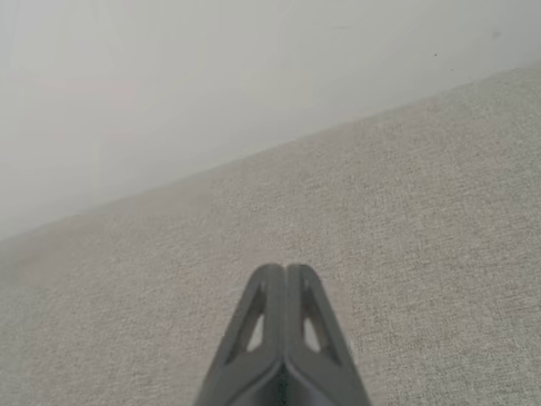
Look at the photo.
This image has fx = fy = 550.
> Tell me which of point 539,69 and point 239,18 sits nearer to the lens.
point 539,69
> Point 533,90 is it farther from camera than point 141,137? Yes or no?
No.
> Which is the far one, point 458,215 or point 274,120?
point 274,120
> How long would a straight line from point 224,31 to point 458,215 be? I need it in inches. Number only.
15.7
